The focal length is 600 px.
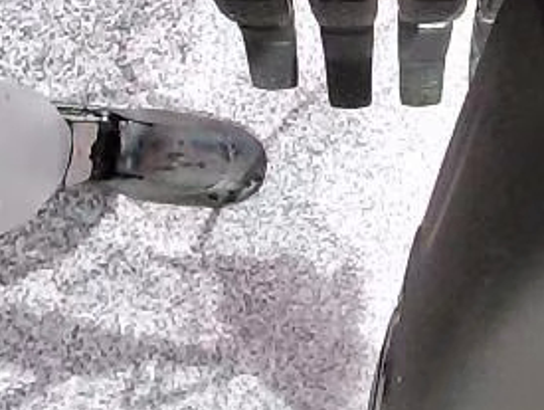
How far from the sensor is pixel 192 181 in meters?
0.44

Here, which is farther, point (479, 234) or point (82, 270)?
point (82, 270)

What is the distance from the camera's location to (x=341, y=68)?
0.18m

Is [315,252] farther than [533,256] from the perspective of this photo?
Yes

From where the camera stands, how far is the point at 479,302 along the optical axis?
6.2 cm

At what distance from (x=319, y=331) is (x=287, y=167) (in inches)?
5.00

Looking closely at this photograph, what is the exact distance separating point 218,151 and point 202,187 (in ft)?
0.09

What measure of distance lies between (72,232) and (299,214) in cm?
16.0

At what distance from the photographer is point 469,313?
0.06 metres

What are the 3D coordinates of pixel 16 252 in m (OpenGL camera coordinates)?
(-0.172, -0.031, -0.462)

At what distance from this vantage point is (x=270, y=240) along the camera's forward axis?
467 mm

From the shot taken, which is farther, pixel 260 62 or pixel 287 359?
pixel 287 359

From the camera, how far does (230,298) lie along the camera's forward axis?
465 mm

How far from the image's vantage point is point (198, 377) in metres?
0.46

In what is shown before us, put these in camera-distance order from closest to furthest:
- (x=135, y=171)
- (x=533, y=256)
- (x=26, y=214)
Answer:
(x=533, y=256) < (x=26, y=214) < (x=135, y=171)

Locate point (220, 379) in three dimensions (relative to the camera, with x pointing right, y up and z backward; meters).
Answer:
(-0.034, -0.125, -0.463)

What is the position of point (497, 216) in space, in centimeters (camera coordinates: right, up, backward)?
(2.2, -0.1, -5.7)

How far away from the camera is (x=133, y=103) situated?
0.47m

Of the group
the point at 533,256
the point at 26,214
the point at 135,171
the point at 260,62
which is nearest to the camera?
the point at 533,256

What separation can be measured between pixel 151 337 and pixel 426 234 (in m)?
0.41

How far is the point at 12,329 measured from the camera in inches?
18.11

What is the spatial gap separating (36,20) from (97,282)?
0.640ft
